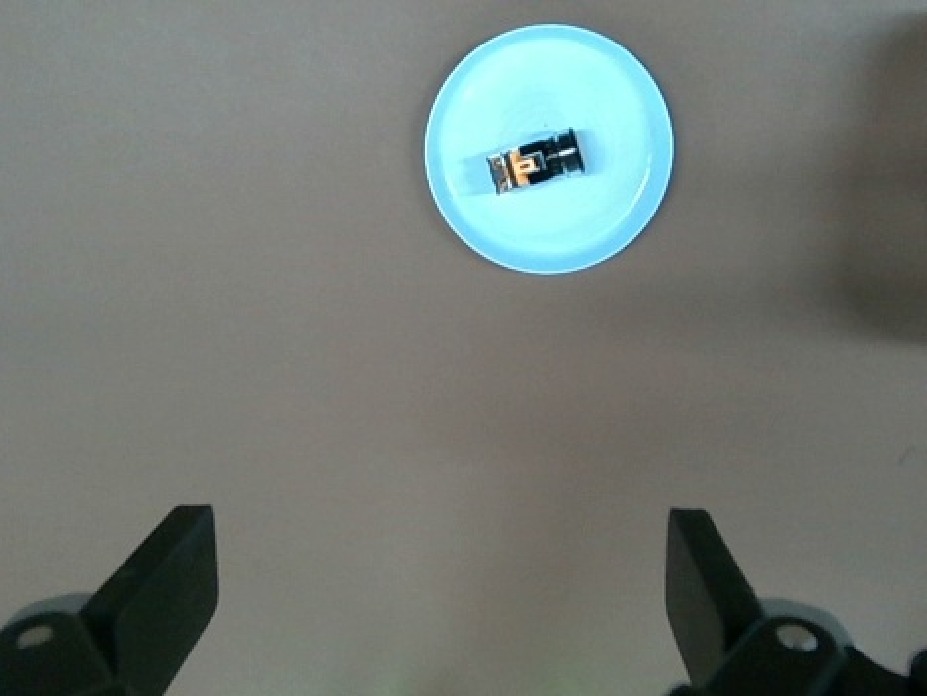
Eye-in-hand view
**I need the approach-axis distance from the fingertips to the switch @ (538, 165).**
Approx. 402 mm.

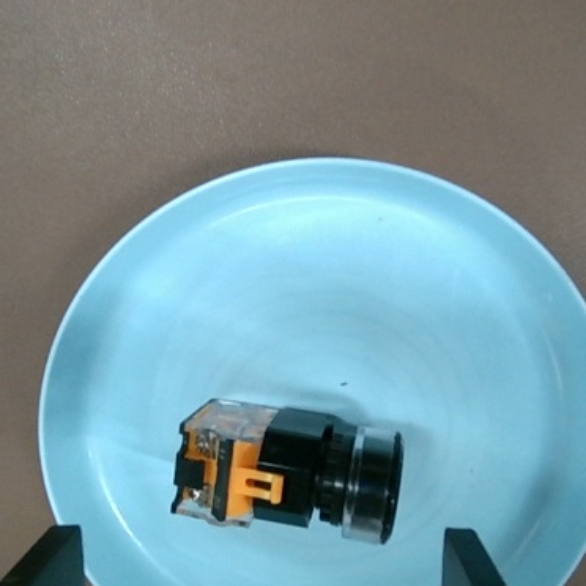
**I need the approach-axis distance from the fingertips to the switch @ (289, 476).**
Approx. 17 mm.

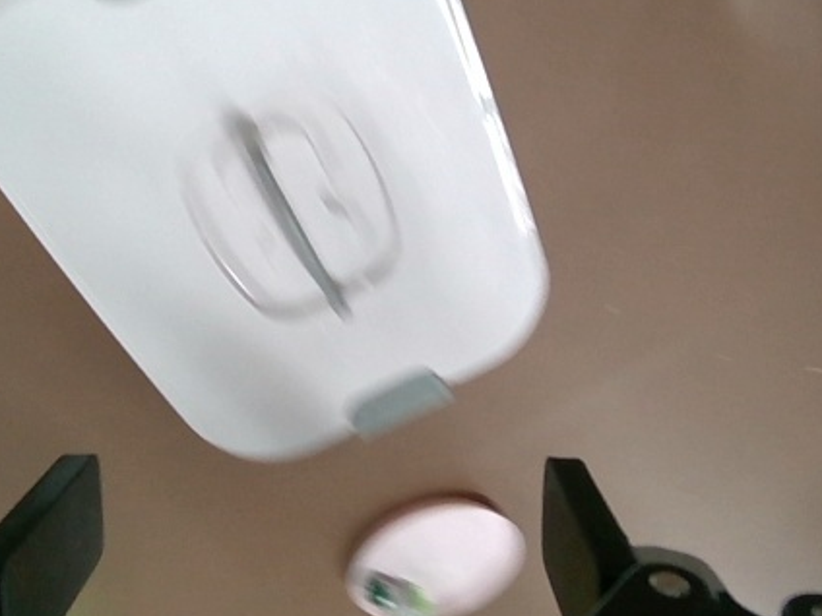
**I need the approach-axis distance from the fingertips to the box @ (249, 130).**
Approx. 210 mm.

